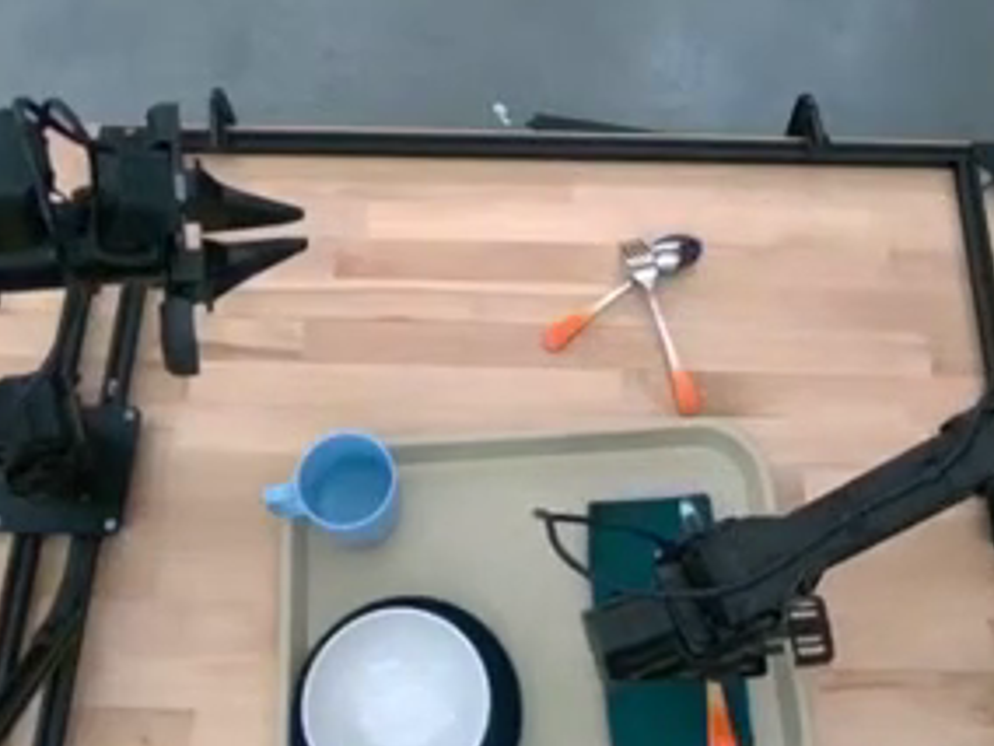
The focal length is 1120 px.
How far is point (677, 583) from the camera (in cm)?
78.6
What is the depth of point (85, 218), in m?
0.703
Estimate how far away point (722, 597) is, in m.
0.739
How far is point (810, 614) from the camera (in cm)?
89.8
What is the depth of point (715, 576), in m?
0.743
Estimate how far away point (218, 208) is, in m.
0.749
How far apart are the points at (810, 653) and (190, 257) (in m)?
0.559
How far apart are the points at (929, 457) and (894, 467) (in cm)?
2.3
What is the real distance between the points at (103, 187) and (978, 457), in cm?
55.5
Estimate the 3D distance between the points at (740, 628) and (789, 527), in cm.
7.7
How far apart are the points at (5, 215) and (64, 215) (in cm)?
6.1
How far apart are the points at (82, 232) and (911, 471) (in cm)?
53.7
